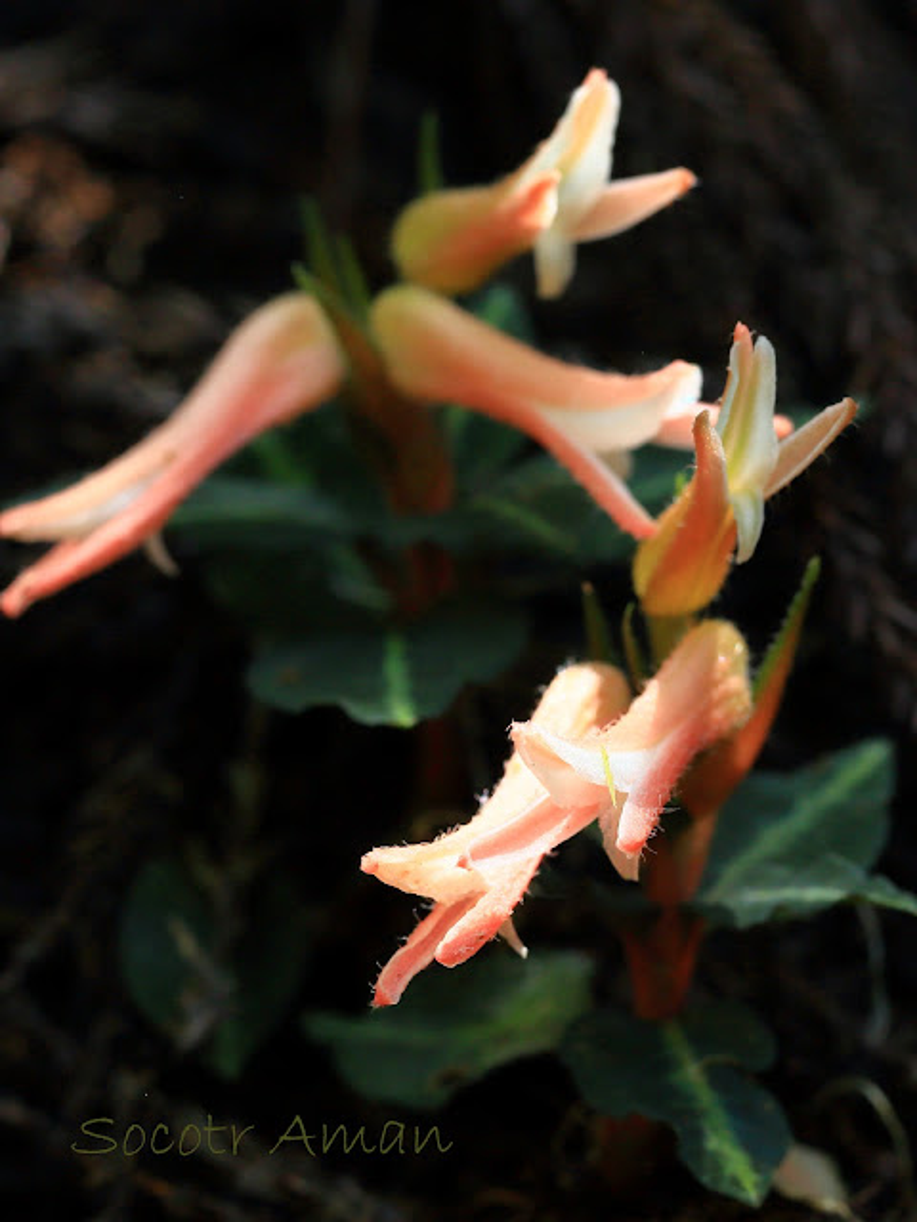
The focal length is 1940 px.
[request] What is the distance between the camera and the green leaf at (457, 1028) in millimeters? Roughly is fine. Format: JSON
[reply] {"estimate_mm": 153}
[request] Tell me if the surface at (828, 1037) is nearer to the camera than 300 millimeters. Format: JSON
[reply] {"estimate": true}
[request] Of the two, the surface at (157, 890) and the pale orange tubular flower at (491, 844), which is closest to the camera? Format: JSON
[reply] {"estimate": "pale orange tubular flower at (491, 844)"}
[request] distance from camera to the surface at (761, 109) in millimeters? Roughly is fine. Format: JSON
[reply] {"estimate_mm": 175}
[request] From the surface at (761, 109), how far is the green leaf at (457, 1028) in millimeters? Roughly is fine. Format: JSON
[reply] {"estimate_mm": 86}
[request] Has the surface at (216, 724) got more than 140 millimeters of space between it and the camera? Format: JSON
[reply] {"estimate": true}
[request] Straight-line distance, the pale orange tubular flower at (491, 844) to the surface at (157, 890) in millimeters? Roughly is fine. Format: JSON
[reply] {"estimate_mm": 71}
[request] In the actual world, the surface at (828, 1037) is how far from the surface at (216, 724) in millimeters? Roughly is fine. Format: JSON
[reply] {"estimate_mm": 70}
